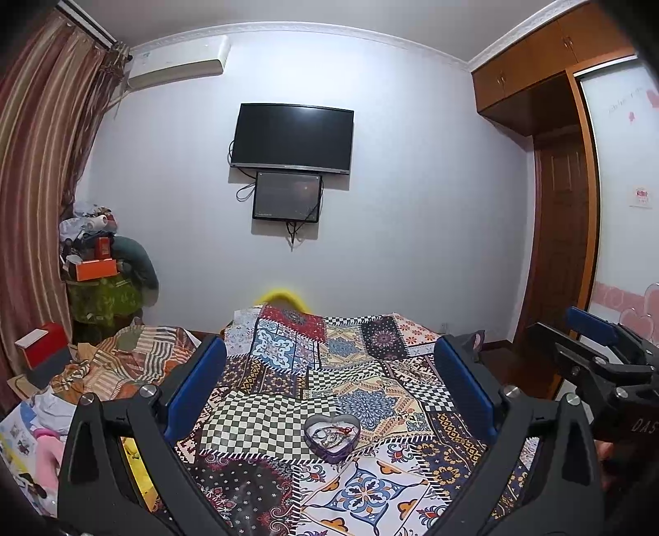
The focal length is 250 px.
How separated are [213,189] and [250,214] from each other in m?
0.305

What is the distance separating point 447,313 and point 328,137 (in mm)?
1532

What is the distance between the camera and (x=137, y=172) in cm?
132.8

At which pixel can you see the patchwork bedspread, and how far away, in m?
(362, 371), 0.630 m

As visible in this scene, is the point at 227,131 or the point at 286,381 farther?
the point at 227,131

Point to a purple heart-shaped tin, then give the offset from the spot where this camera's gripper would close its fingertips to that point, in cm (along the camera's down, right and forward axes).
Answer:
(332, 440), offset (26.6, 0.3, 23.0)

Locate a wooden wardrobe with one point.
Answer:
(560, 205)

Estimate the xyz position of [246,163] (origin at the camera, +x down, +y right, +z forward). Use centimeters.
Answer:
(-61.1, -50.6, 137.9)

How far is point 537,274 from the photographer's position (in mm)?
1634

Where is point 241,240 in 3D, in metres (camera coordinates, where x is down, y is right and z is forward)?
(-0.160, -0.560, 1.522)

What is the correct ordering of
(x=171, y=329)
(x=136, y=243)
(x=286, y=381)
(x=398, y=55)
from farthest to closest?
(x=398, y=55) > (x=136, y=243) > (x=171, y=329) > (x=286, y=381)

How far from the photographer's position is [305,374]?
65.7 centimetres

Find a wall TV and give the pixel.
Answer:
(292, 138)

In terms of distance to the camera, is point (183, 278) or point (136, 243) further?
point (183, 278)

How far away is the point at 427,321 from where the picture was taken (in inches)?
70.47

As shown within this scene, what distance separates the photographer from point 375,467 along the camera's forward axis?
28.9 centimetres

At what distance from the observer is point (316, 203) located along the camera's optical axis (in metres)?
1.474

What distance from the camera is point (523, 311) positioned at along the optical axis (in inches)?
69.88

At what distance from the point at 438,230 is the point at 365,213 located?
0.551m

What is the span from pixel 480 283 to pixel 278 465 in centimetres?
198.7

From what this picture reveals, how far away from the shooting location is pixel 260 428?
1.266ft
